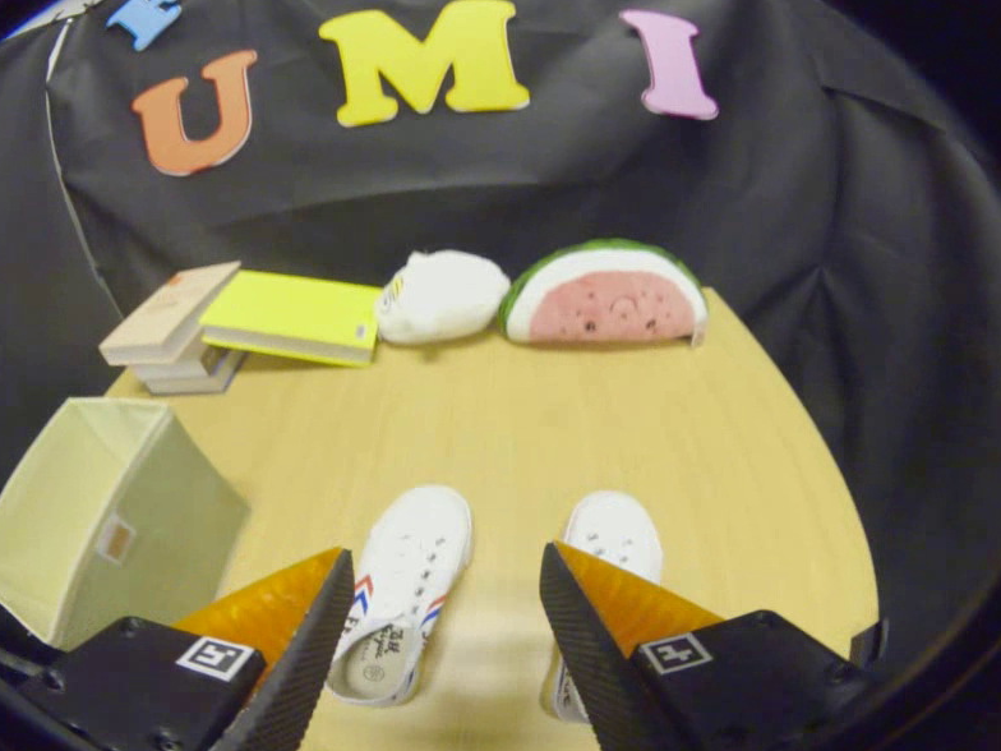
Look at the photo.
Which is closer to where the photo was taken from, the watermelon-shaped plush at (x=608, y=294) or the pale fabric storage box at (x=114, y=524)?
The pale fabric storage box.
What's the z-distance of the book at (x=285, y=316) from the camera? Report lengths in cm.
Close to 51.3 cm.
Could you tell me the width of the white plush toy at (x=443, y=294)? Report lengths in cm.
16.4 cm
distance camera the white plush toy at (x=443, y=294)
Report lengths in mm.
It's roughly 499 mm from the lens.
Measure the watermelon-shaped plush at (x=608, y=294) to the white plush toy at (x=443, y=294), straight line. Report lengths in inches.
approx 7.9 in
